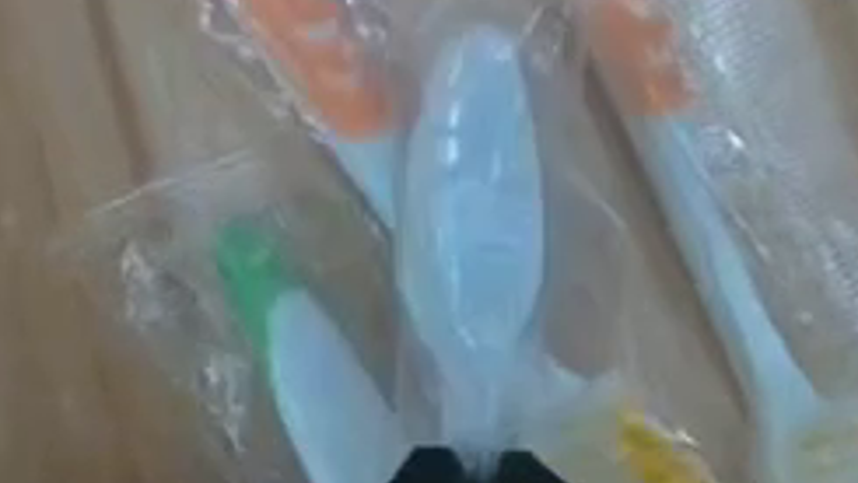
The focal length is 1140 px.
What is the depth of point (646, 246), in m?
0.126
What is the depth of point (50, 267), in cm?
13.1
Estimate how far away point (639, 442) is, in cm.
12.5
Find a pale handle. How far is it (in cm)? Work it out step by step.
Position in the image: (467, 383)
Edge pixels: (400, 245), (544, 245)
Apparent size = 544 - 400 = 144 px
Actual size: about 1.6 cm
Depth = focal length * actual size / apparent size = 1140 * 1.6 / 144 = 12.7 cm
